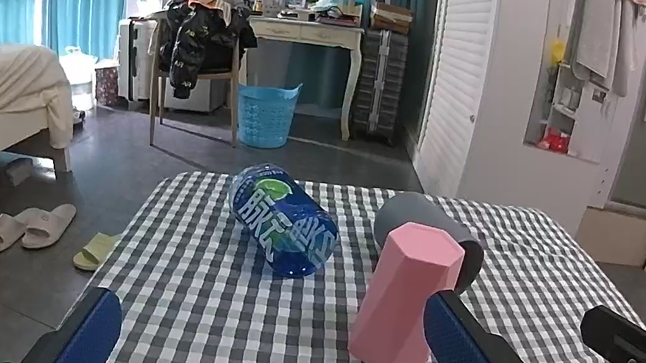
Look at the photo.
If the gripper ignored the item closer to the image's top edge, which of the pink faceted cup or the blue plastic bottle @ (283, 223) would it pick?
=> the pink faceted cup
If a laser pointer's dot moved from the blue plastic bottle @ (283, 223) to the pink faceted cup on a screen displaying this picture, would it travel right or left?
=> right
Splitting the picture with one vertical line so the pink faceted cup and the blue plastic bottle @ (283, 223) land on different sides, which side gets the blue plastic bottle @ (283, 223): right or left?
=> left
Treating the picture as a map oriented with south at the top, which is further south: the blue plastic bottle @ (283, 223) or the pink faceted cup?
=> the blue plastic bottle
